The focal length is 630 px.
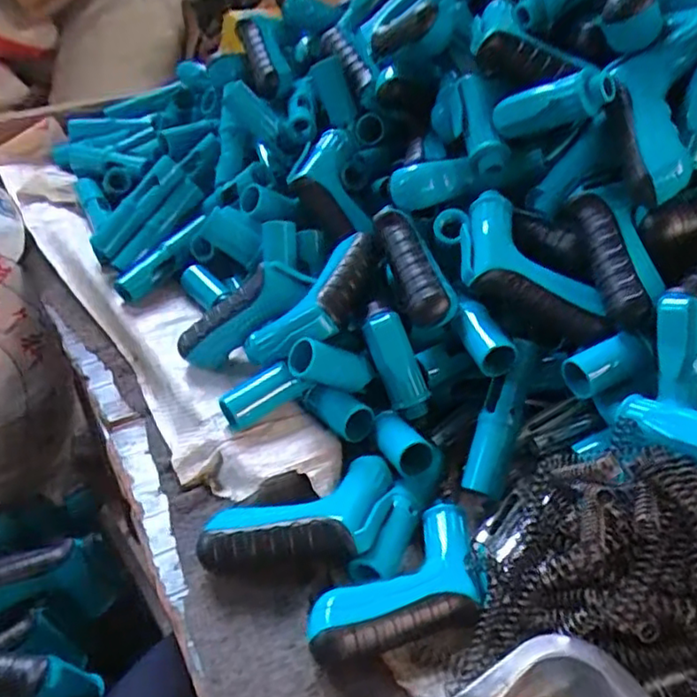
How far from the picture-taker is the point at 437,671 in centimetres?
38.1

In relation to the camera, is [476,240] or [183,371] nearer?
[476,240]

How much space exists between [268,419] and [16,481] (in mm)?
518

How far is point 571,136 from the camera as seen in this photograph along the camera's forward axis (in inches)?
18.96

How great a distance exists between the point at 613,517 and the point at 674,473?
4.9cm

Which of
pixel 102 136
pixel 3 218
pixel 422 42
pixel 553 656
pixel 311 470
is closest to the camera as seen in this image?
pixel 553 656

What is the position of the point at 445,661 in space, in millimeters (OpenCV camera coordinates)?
(59, 189, 384)

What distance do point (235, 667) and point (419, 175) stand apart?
1.237 ft

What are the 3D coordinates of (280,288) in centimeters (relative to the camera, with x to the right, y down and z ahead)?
(-5.7, -5.0, 53.5)

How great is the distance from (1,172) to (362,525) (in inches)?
29.06

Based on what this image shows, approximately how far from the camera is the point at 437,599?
1.279 feet

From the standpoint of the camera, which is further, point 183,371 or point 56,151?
point 56,151

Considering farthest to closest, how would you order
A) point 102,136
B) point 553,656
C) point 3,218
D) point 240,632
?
point 102,136
point 3,218
point 240,632
point 553,656

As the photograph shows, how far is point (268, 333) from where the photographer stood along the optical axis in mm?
504

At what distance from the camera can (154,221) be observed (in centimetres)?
64.8

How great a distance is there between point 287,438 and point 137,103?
584mm

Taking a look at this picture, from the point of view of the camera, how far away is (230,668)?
38.1cm

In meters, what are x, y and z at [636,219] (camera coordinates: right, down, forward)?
(0.204, -0.091, 0.450)

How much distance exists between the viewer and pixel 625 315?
1.399 ft

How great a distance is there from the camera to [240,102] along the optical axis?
2.140ft

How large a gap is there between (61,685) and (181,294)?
0.348 metres

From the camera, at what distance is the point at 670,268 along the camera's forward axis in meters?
0.426

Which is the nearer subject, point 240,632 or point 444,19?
point 240,632
